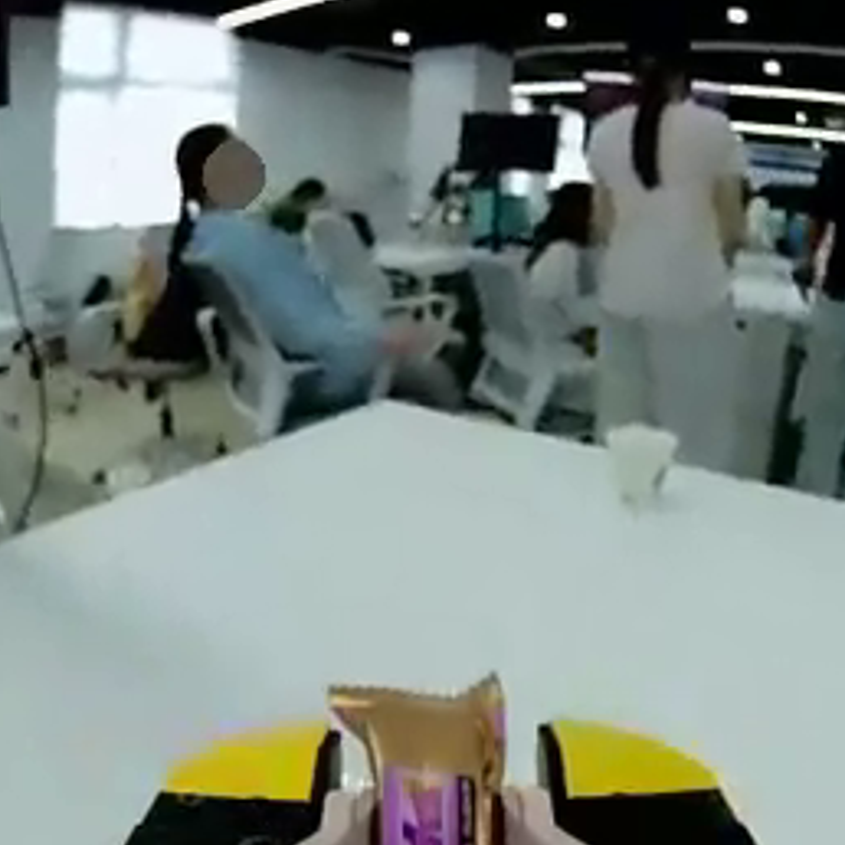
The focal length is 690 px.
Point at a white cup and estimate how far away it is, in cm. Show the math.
Location: (640, 463)
Edges: (640, 424), (640, 506)
Span in the image = 506 - 424 = 82 px
Real span ≈ 8.7 cm
Distance from the camera = focal length × real span / span in the image = 690 × 8.7 / 82 = 73.2 cm
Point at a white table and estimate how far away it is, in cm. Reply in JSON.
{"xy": [790, 676], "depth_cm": 43.9}
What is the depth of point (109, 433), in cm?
298.7
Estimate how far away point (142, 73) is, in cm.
445.5
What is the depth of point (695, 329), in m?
1.676
